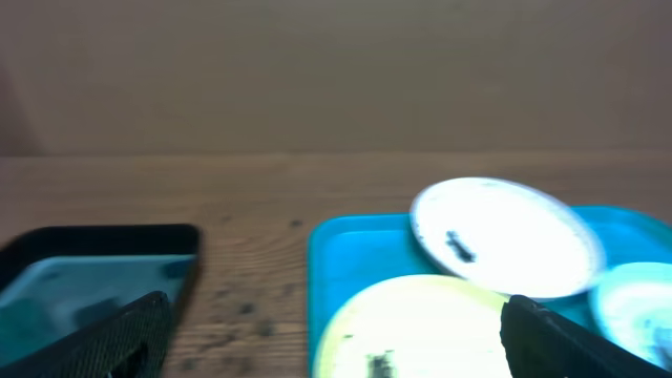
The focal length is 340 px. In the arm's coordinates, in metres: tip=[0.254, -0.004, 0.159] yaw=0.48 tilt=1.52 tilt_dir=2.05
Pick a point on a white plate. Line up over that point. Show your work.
White plate: pixel (504, 236)
Spot straight below the gripper: below the picture
Gap right in the picture ≈ 0.192 m
Gap up in the picture ≈ 0.242 m
Picture right, in the arm's axes = (cos(yaw), sin(yaw)) = (cos(0.48), sin(0.48)) = (0.887, 0.462)
Picture up, in the arm's axes = (-sin(yaw), cos(yaw)) = (-0.462, 0.887)
Move = gap right × picture right + gap up × picture up = 0.192 × (0.887, 0.462) + 0.242 × (-0.462, 0.887) = (0.059, 0.303) m
Goal = tip + move = (0.254, -0.004) + (0.059, 0.303) = (0.313, 0.299) m
Length of the move = √(0.059² + 0.303²) = 0.309 m
Already lined up (within 0.02 m)? 0.309 ≥ 0.02, so no
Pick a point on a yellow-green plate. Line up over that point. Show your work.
Yellow-green plate: pixel (421, 321)
Spot straight below the gripper: below the picture
Gap right in the picture ≈ 0.078 m
Gap up in the picture ≈ 0.134 m
Picture right, in the arm's axes = (cos(yaw), sin(yaw)) = (cos(0.48), sin(0.48)) = (0.887, 0.462)
Picture up, in the arm's axes = (-sin(yaw), cos(yaw)) = (-0.462, 0.887)
Move = gap right × picture right + gap up × picture up = 0.078 × (0.887, 0.462) + 0.134 × (-0.462, 0.887) = (0.007, 0.155) m
Goal = tip + move = (0.254, -0.004) + (0.007, 0.155) = (0.261, 0.151) m
Length of the move = √(0.007² + 0.155²) = 0.155 m
Already lined up (within 0.02 m)? 0.155 ≥ 0.02, so no
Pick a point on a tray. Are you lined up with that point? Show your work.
Tray: pixel (341, 252)
Spot straight below the gripper: below the picture
Gap right in the picture ≈ 0.010 m
Gap up in the picture ≈ 0.227 m
Picture right, in the arm's axes = (cos(yaw), sin(yaw)) = (cos(0.48), sin(0.48)) = (0.887, 0.462)
Picture up, in the arm's axes = (-sin(yaw), cos(yaw)) = (-0.462, 0.887)
Move = gap right × picture right + gap up × picture up = 0.010 × (0.887, 0.462) + 0.227 × (-0.462, 0.887) = (-0.096, 0.206) m
Goal = tip + move = (0.254, -0.004) + (-0.096, 0.206) = (0.158, 0.202) m
Length of the move = √((-0.096)² + 0.206²) = 0.227 m
Lined up (within 0.02 m)? 0.227 ≥ 0.02, so no
